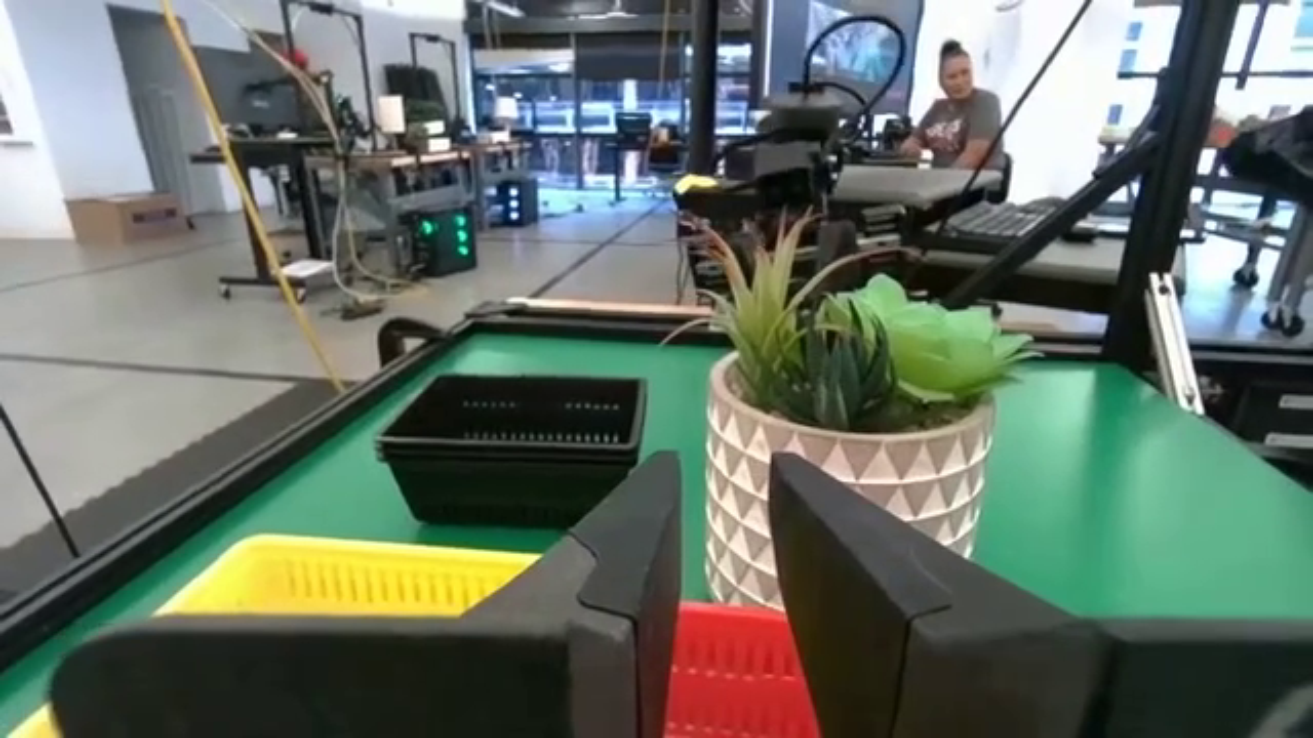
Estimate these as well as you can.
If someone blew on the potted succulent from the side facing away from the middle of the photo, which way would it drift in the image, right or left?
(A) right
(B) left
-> (B)
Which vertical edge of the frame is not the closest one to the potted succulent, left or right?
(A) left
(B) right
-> (A)
